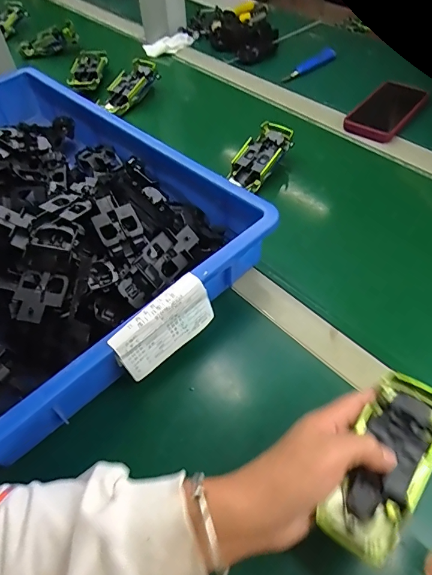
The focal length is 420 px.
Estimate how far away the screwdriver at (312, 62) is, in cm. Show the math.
Edges: (283, 82), (334, 50)
True span across the view ≈ 11.9 cm
Apparent span = √((334 − 283)² + (82 − 50)²) = 60 px
Depth = focal length × true span ÷ apparent span = 420 × 11.9 ÷ 60 = 83.3 cm
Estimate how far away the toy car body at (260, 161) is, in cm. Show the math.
Edges: (282, 125), (236, 185)
True span across the view ≈ 11.1 cm
Apparent span = √((282 − 236)² + (185 − 125)²) = 76 px
Depth = focal length × true span ÷ apparent span = 420 × 11.1 ÷ 76 = 61.3 cm
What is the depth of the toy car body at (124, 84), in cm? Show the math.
Edges: (152, 61), (108, 112)
True span across the view ≈ 12.4 cm
Apparent span = √((152 − 108)² + (112 − 61)²) = 67 px
Depth = focal length × true span ÷ apparent span = 420 × 12.4 ÷ 67 = 77.7 cm
